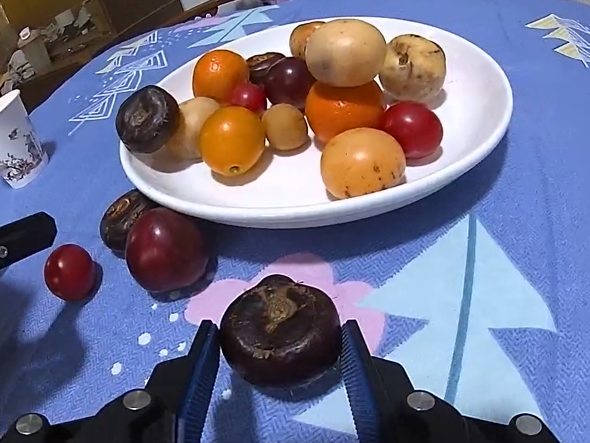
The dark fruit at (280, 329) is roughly 0.040 m across.
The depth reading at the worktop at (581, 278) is 0.129 m.
